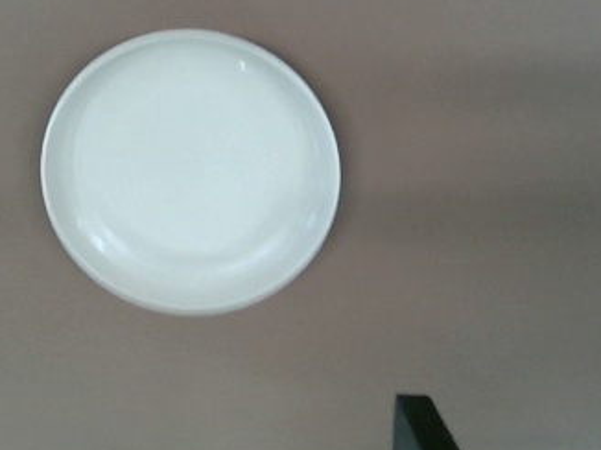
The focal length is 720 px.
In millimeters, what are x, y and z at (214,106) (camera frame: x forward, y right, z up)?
(468, -57, 79)

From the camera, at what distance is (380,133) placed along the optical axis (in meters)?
0.489

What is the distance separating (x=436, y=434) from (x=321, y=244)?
1.199 feet

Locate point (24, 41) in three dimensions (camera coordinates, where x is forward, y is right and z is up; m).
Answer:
(0.449, -0.182, 0.121)

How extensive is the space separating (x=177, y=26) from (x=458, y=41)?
0.183m

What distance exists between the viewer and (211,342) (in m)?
0.550

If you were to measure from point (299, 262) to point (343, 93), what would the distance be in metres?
0.122

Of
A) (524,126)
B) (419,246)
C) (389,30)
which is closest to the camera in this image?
(389,30)

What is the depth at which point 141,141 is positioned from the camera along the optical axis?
1.558ft

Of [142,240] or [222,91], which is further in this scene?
[142,240]

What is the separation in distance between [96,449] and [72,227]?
0.666ft

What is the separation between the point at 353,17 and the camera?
45.5 centimetres

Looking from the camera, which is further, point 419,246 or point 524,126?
point 419,246

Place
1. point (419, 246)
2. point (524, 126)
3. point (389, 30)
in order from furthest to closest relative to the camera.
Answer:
point (419, 246), point (524, 126), point (389, 30)

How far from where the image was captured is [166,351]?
1.808 feet

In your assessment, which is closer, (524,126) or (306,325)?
(524,126)

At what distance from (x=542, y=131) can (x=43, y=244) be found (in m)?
0.360

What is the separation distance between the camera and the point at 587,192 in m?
0.515

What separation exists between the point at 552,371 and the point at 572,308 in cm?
5.5

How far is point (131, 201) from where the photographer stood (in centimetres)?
49.3

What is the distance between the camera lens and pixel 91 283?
52.4cm

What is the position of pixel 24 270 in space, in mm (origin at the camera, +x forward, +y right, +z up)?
(517, -204, -33)

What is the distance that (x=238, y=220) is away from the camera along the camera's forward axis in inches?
19.82
